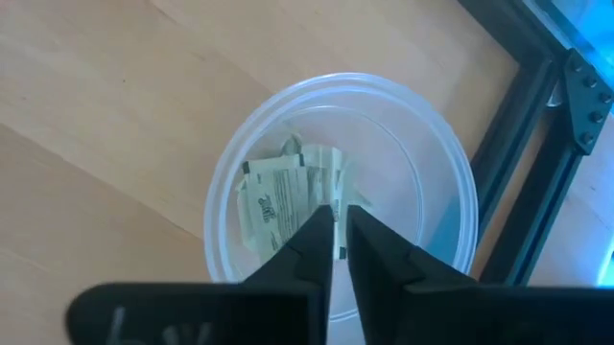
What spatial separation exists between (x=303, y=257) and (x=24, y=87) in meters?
0.175

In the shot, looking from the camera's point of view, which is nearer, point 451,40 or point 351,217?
point 351,217

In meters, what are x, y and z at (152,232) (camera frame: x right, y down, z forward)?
(-0.083, 0.033, 0.170)

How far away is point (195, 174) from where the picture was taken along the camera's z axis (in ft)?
0.581

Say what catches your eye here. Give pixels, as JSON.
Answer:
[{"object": "clear bin", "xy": [451, 177]}]

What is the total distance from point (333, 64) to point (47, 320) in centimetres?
21.2

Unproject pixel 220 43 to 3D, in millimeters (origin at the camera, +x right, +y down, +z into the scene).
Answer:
(-49, -76, 183)

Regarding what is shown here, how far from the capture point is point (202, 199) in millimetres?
178

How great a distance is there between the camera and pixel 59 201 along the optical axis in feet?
0.516

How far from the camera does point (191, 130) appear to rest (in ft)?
0.581

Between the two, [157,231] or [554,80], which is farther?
[554,80]

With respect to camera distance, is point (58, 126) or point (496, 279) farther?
point (496, 279)

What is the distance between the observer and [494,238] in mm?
238

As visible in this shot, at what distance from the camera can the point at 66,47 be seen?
16.0 centimetres

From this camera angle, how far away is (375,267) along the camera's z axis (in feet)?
0.241

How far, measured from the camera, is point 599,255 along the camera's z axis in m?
0.272

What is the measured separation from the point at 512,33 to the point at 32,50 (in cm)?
31.0

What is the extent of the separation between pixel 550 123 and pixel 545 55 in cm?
5.3
